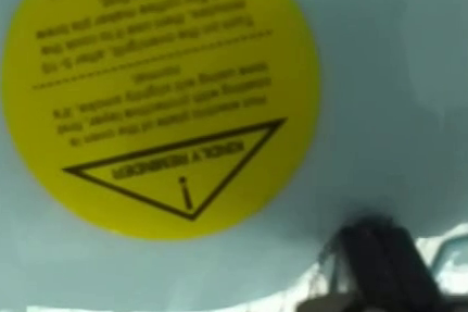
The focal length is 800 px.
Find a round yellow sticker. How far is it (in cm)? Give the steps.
Pixel: (159, 53)
Opposite edges: (2, 82), (318, 82)
Span in the image = 318 - 2 = 316 px
Real span ≈ 6.4 cm
Distance from the camera = focal length * real span / span in the image = 800 * 6.4 / 316 = 16.2 cm
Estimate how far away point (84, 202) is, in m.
0.169
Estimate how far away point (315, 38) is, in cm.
15.9
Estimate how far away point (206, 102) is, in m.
0.162
